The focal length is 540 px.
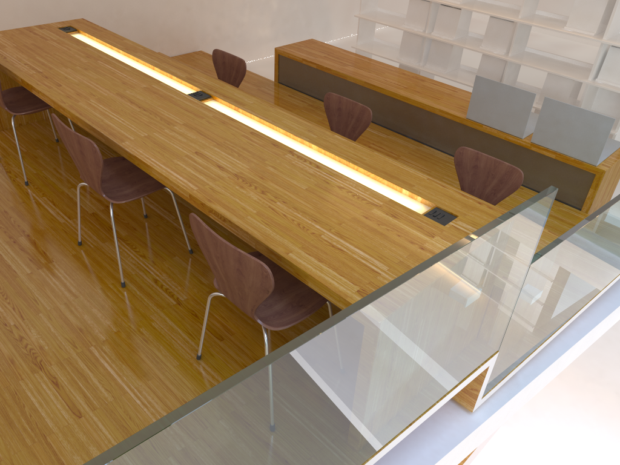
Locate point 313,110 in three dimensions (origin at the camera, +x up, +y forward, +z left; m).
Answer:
(1.11, 4.86, -0.03)

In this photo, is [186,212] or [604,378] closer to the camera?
[186,212]

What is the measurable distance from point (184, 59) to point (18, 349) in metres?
4.41

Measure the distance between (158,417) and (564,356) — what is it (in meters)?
2.14

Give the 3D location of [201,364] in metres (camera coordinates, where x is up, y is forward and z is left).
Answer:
(-0.50, 2.05, 0.42)

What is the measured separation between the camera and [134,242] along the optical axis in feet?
8.69

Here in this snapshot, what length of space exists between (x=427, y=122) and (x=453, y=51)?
1.39 meters

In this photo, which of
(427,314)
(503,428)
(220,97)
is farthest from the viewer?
(503,428)

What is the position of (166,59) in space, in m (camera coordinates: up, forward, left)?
(0.99, 3.06, 0.82)

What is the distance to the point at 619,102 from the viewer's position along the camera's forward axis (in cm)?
458

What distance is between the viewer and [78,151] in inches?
83.6

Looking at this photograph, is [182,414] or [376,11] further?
[376,11]

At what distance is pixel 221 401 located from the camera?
1039 millimetres

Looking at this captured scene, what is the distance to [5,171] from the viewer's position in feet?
10.3

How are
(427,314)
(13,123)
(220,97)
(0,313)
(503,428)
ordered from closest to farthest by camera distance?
(427,314), (0,313), (220,97), (13,123), (503,428)

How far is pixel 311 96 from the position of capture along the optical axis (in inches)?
202

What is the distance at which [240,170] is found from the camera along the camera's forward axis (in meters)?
2.06

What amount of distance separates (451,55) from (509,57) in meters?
0.66

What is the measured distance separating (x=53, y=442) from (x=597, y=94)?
4830 mm

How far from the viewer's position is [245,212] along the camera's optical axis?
1832mm

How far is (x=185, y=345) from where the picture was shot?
6.98ft

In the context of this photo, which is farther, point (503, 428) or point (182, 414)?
point (503, 428)

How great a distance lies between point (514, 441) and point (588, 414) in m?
0.82
